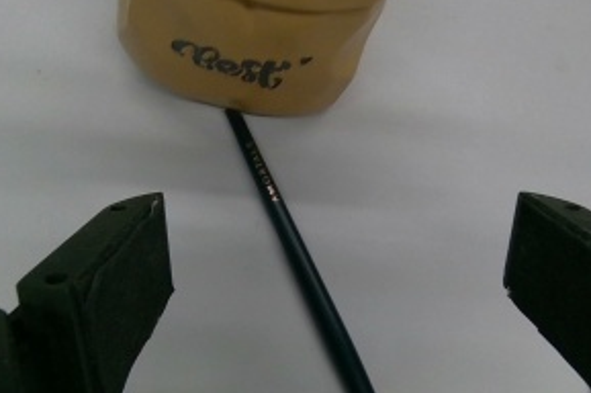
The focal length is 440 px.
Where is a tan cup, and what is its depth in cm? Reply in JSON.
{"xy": [246, 37], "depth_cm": 11.3}
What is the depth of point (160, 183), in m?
0.143
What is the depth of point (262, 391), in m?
0.132
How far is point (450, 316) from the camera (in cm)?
15.1
